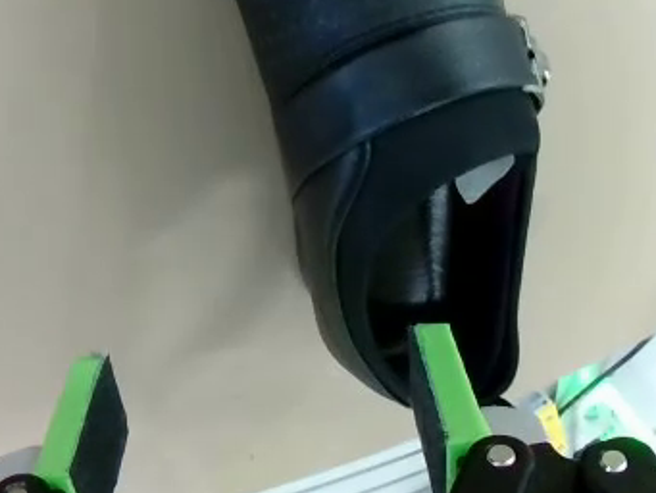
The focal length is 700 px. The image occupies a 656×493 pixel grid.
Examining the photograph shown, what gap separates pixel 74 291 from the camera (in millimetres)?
260

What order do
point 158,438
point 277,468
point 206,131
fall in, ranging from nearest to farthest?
point 206,131
point 158,438
point 277,468

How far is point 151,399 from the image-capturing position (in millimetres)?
299

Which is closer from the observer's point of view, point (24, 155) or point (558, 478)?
point (558, 478)

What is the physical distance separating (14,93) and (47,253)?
0.06 meters

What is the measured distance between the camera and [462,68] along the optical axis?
17.5 cm

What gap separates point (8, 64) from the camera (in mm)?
210

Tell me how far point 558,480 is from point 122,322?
20.9cm

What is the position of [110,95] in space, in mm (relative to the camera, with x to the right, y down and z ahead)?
(-75, -52, 228)

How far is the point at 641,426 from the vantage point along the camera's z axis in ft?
1.92

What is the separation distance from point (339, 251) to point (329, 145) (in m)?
0.03

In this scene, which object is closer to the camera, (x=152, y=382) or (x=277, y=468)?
(x=152, y=382)

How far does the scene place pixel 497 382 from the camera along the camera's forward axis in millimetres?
239

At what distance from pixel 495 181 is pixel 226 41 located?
0.10m

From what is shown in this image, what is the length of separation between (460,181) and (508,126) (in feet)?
0.12

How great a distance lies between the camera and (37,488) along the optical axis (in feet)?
0.33

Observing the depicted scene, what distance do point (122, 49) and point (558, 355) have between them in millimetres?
298

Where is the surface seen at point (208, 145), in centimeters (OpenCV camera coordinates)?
(-4.4, -3.7, 25.2)

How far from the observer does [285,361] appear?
316mm

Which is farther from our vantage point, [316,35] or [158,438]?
[158,438]

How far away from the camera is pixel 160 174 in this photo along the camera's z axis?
0.25m

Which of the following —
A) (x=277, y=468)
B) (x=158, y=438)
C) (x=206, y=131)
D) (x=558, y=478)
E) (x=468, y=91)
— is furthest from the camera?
(x=277, y=468)

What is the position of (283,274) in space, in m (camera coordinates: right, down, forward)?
(-0.018, 0.012, 0.292)
